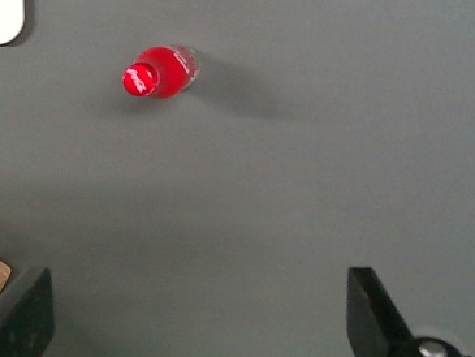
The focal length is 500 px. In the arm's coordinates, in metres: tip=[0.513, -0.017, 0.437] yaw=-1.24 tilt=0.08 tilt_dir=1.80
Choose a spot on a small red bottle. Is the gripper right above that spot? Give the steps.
Small red bottle: at (163, 71)
Spot straight below the gripper: (250, 102)
Error right in the image ≈ -0.072 m
Error up in the image ≈ 0.049 m
Image right, in the arm's axes = (cos(yaw), sin(yaw)) = (cos(-1.24), sin(-1.24)) = (0.325, -0.946)
Image up, in the arm's axes = (-sin(yaw), cos(yaw)) = (0.946, 0.325)
Move = error right × image right + error up × image up = -0.072 × (0.325, -0.946) + 0.049 × (0.946, 0.325) = (0.023, 0.084) m
New position = tip + move = (0.513, -0.017) + (0.023, 0.084) = (0.536, 0.067) m
Distance to move = √(0.023² + 0.084²) = 0.087 m
Lined up (within 0.02 m)? 0.087 ≥ 0.02, so no
